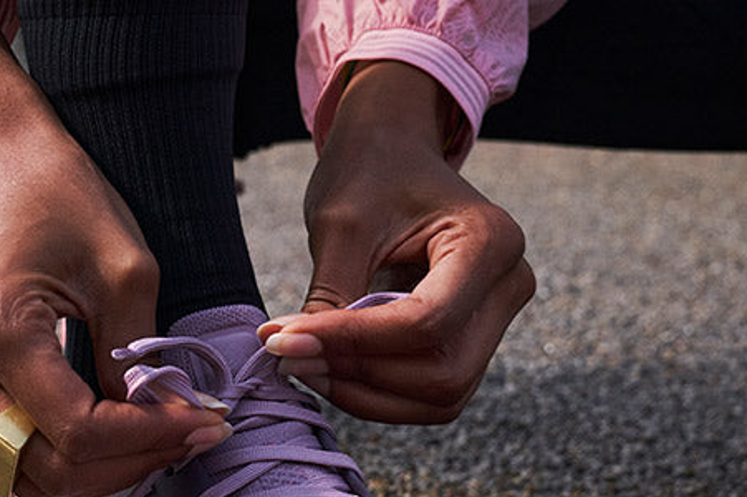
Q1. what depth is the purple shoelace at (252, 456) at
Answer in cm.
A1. 65.1

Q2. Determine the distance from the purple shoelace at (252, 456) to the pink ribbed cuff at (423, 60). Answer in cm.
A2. 16.8

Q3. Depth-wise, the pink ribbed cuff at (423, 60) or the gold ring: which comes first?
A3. gold ring

